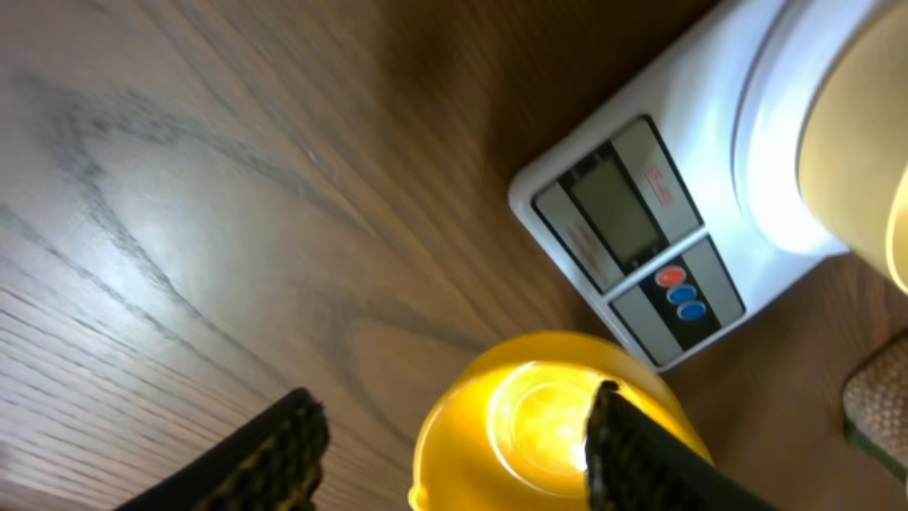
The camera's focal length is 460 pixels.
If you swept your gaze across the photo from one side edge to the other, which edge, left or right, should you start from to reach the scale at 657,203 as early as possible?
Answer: Right.
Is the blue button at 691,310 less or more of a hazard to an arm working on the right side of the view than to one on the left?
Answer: More.
